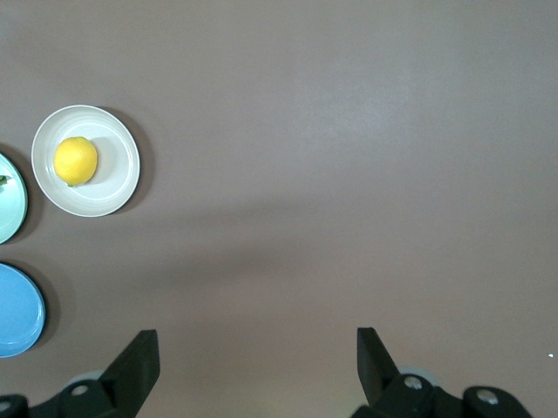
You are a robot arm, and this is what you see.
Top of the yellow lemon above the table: 6.7 centimeters
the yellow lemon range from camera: 55.5 centimeters
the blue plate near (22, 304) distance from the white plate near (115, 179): 32.3 centimeters
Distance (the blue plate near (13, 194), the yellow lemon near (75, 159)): 18.4 centimeters
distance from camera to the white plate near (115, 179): 61.1 centimeters
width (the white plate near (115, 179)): 19.5 centimeters
